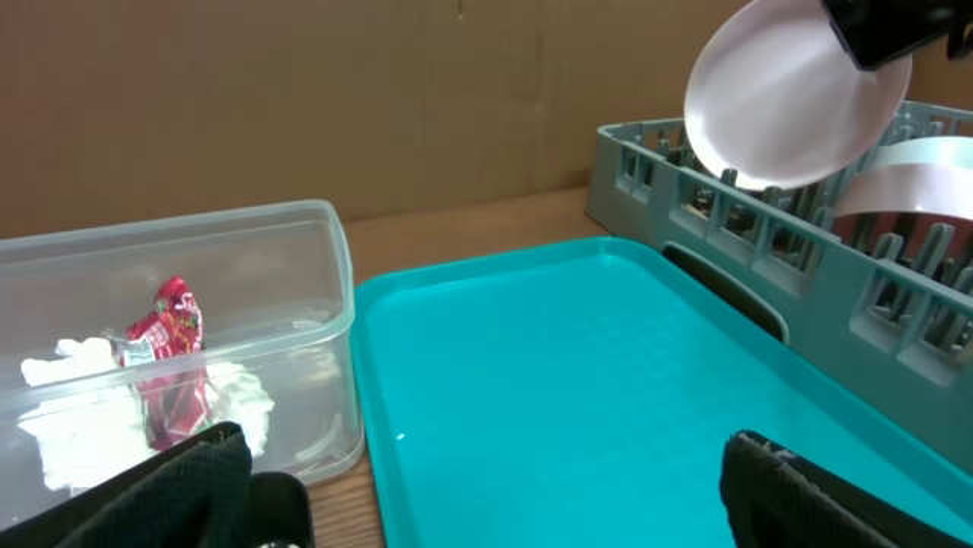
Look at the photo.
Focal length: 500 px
the red wrapper at pixel (x=163, y=335) left/right of gripper = left
the teal tray at pixel (x=566, y=375) L-R distance from jaws (mm; count right as positive) = +57
forward gap from fingertips along the tool axis to the teal tray at pixel (x=566, y=375) (mm) = 221
estimated depth of the red wrapper at pixel (x=163, y=335) (mm) = 331
